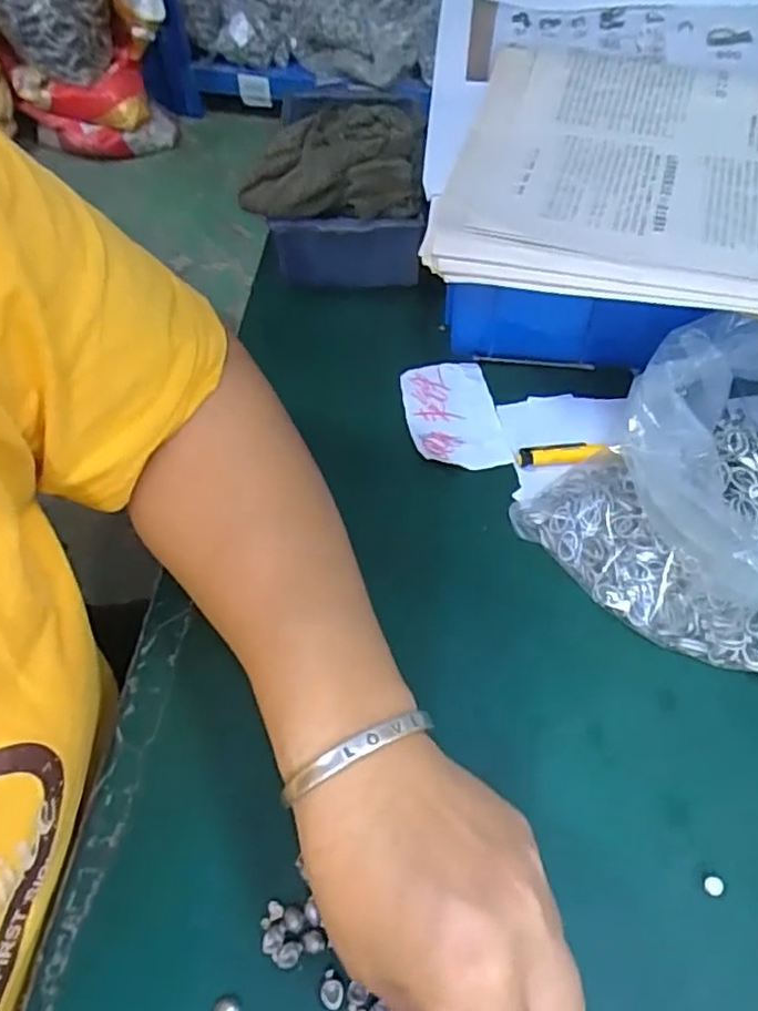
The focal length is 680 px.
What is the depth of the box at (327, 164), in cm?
42.5
